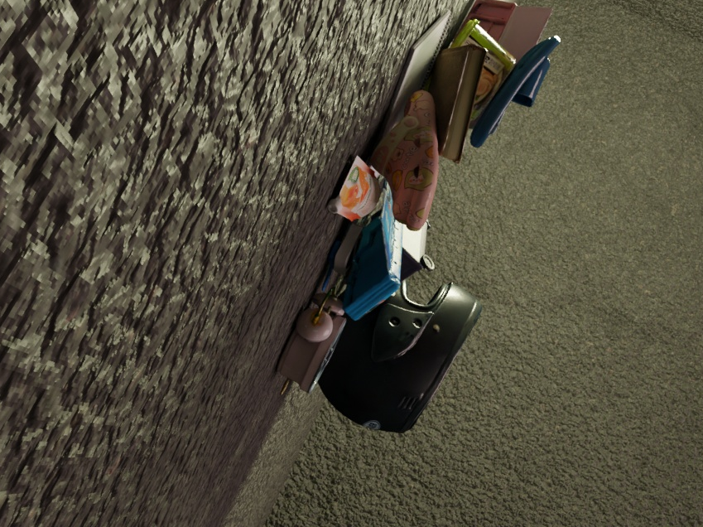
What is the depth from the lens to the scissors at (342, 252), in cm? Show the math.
Edges: (352, 223), (329, 288)
Actual size parallel to the image plane ≈ 10.1 cm
Size in pixels = √((352 - 329)² + (288 - 223)²) = 69 px
Focal length ≈ 760 px
Depth = focal length × actual size / size in pixels = 760 × 10.1 / 69 = 111.2 cm
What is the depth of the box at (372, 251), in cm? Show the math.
Edges: (387, 183), (349, 318)
Actual size parallel to the image plane ≈ 21.0 cm
Size in pixels = √((387 - 349)² + (318 - 183)²) = 140 px
Depth = focal length × actual size / size in pixels = 760 × 21.0 / 140 = 114.0 cm
